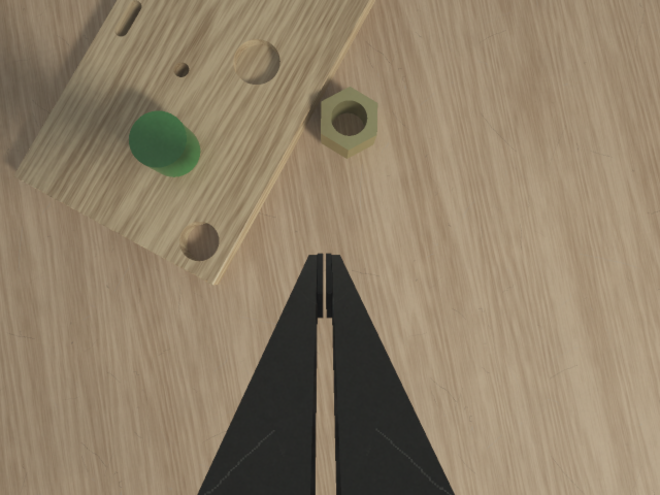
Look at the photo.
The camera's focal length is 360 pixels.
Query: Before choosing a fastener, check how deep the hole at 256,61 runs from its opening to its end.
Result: 0.4 cm
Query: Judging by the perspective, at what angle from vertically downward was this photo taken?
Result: 3 deg
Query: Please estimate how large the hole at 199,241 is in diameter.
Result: 1.8 cm
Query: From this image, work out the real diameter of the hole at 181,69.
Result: 0.7 cm
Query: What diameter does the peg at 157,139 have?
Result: 2.4 cm
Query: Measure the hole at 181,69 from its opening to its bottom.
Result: 0.7 cm
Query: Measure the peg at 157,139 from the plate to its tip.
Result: 1.6 cm
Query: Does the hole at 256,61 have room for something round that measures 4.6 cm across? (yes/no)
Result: No
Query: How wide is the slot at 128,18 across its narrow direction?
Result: 0.6 cm
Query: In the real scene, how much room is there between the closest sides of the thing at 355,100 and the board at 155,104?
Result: 0.4 cm
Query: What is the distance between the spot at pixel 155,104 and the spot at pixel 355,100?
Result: 9.3 cm
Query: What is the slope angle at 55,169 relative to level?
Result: 0 deg
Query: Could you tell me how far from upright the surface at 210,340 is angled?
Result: 90 deg
